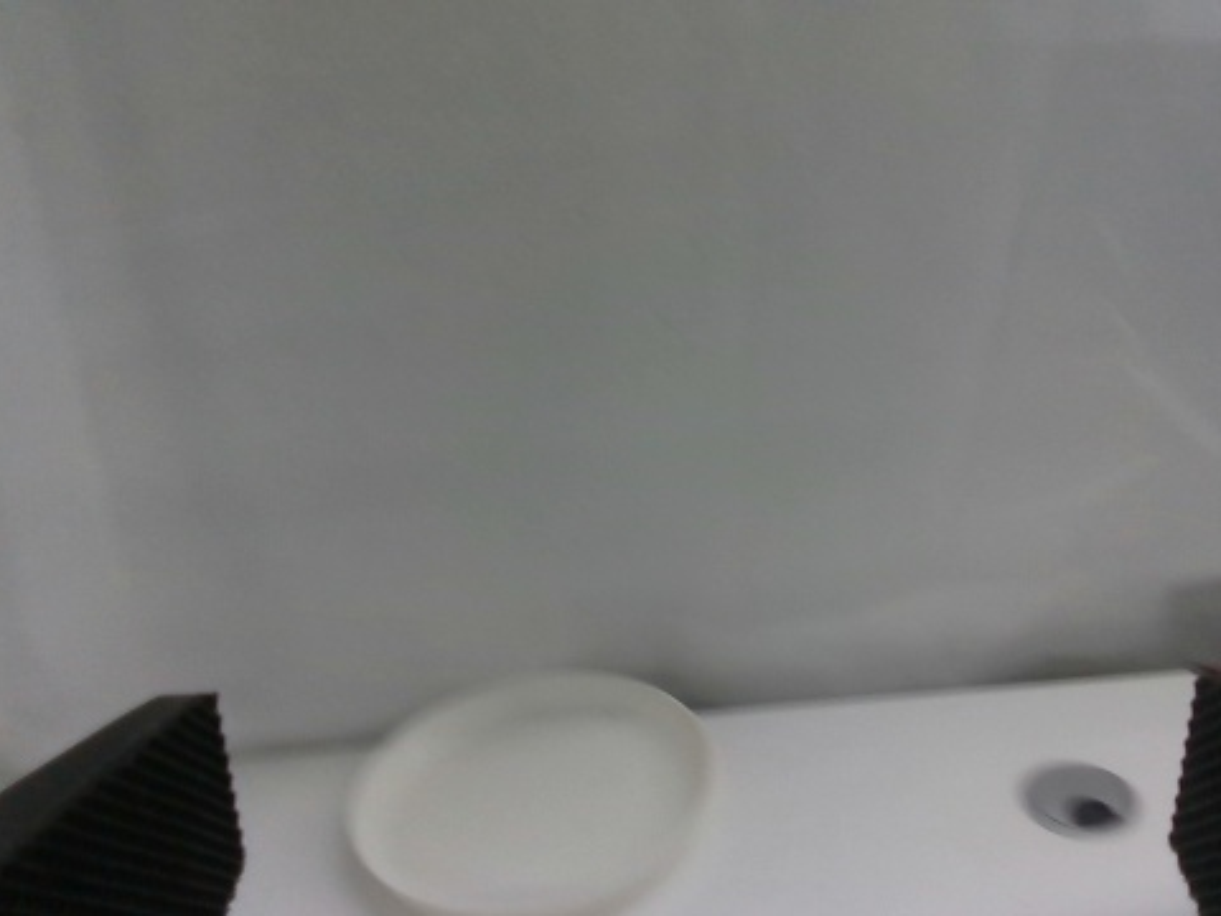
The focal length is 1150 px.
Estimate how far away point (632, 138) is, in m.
0.56
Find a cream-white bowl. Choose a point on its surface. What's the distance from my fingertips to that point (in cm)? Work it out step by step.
Where the fingertips would meet: at (725, 774), depth ≈ 11.9 cm
Cream-white bowl: at (532, 820), depth ≈ 58.9 cm
Forward = object depth − fingertip depth = 58.9 − 11.9 = 47.0 cm
Right of the fingertips ≈ -6.9 cm
Down from the fingertips ≈ 15.0 cm
Total distance = √(forward² + right² + down²) = √(47.0² + (-6.9)² + 15.0²) = 49.8 cm
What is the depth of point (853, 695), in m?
0.71
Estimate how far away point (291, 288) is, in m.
0.57
